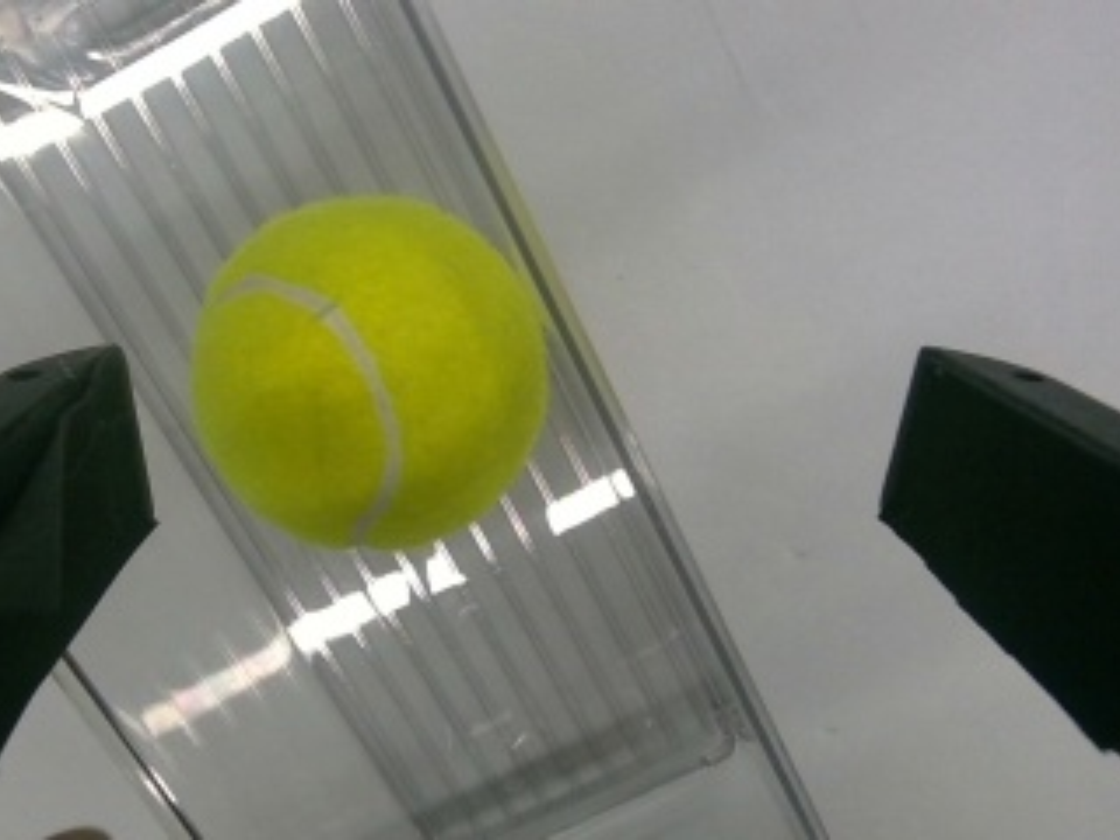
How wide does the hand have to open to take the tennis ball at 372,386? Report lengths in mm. Approximately 62 mm.
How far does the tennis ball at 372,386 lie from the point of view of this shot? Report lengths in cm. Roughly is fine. That's 12 cm.
